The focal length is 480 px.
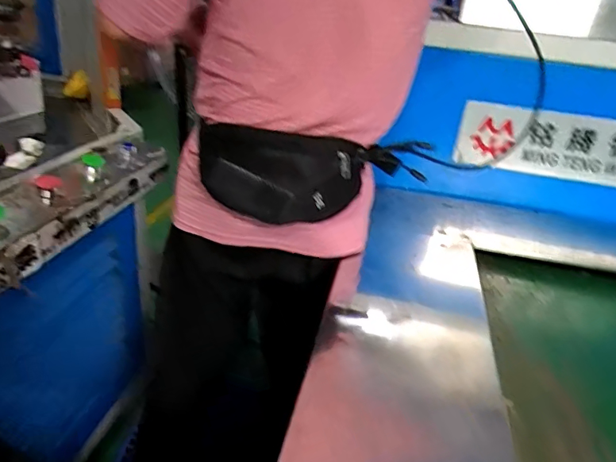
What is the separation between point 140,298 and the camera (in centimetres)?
108.9

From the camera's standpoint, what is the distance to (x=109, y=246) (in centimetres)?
100.5

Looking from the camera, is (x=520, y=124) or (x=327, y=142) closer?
(x=327, y=142)

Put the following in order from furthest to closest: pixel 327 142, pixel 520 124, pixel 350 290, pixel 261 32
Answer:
pixel 520 124 > pixel 350 290 > pixel 327 142 > pixel 261 32

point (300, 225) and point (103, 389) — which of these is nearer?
point (300, 225)

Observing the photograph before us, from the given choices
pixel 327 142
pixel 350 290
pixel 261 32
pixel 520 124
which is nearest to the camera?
pixel 261 32

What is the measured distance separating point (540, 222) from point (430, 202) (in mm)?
259

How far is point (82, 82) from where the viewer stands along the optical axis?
1.380 m

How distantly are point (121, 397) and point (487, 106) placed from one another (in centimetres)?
103.7

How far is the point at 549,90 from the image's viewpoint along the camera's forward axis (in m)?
0.932

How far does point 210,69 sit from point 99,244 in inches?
19.62

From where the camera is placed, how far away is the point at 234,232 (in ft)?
2.509

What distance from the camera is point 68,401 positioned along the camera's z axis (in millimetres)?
1037

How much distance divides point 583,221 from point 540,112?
0.288 m

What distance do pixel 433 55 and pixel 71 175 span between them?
72.2cm

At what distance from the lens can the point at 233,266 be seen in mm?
858

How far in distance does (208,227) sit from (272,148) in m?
0.179

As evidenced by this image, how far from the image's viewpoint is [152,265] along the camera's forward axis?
110.4cm

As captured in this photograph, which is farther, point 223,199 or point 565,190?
point 565,190

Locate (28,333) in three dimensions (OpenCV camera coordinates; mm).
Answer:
(-487, 178, 832)

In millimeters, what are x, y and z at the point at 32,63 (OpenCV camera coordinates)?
(-484, -295, 841)

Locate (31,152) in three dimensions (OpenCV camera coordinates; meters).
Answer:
(-0.631, -0.178, 1.091)

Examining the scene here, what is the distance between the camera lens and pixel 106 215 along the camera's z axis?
82.3cm
